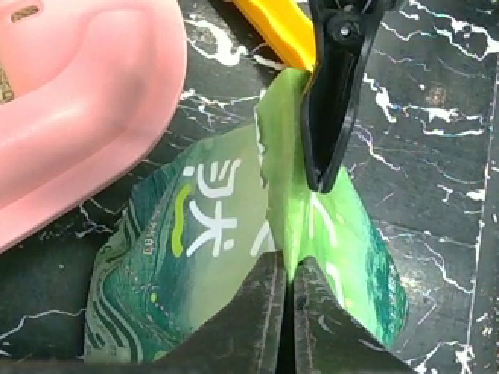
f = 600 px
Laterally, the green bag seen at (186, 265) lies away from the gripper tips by 3.1cm left.
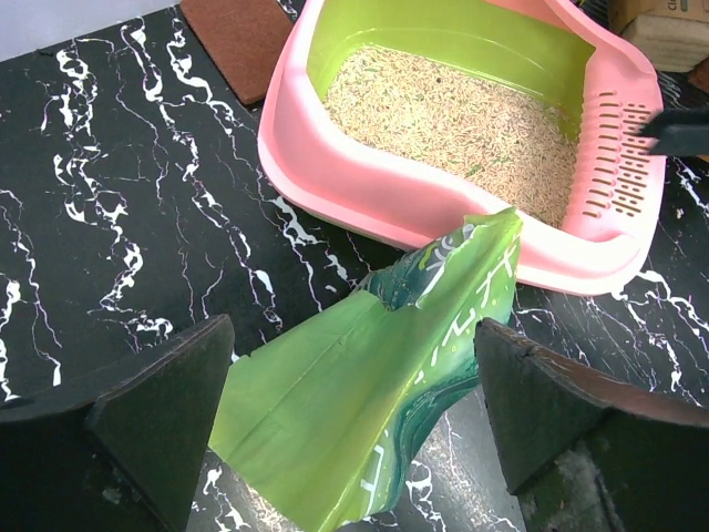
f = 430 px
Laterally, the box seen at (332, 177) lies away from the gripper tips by 1.7cm left.
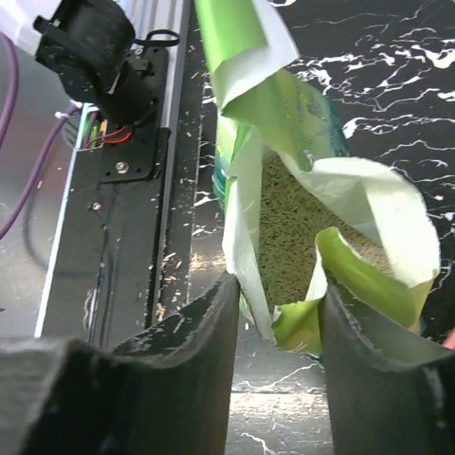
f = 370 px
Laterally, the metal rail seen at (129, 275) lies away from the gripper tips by 16.5cm left.
